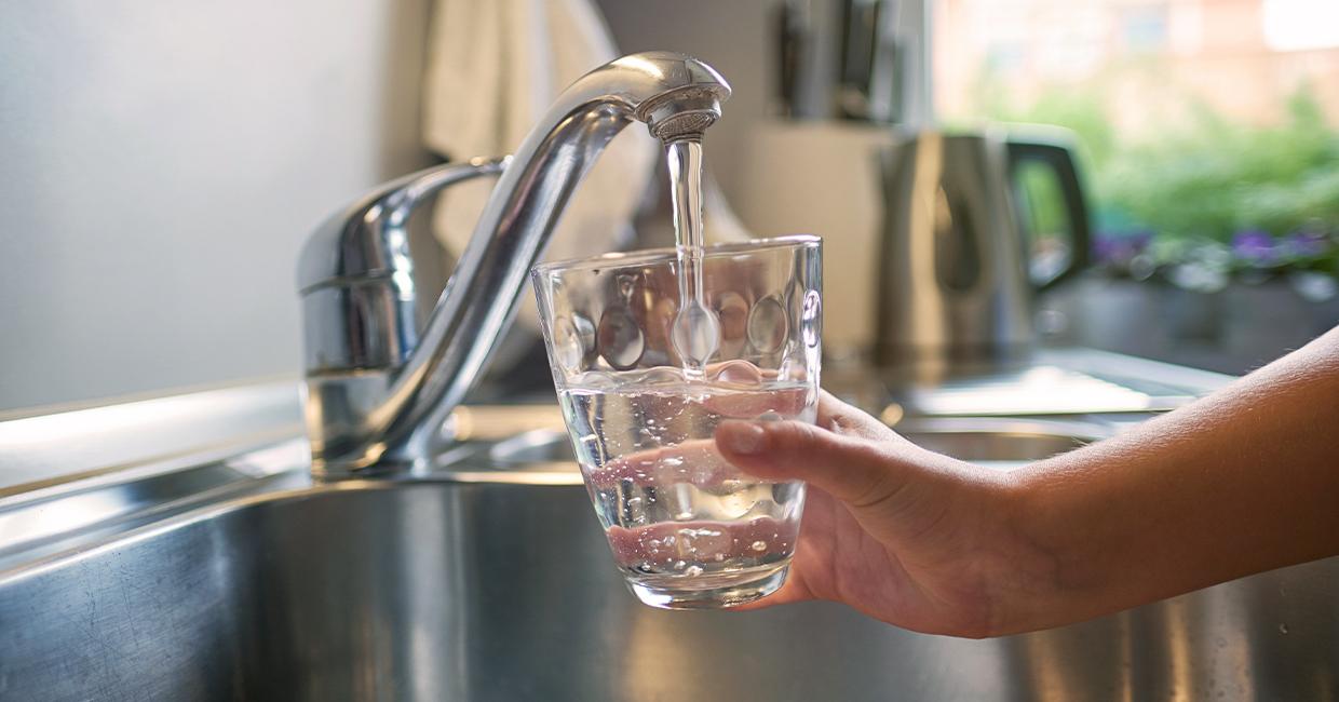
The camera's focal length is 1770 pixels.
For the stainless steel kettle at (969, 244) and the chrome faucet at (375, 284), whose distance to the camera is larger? The stainless steel kettle.
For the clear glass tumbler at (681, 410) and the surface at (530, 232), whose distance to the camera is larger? The surface at (530, 232).
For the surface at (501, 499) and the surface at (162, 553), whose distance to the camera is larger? The surface at (501, 499).
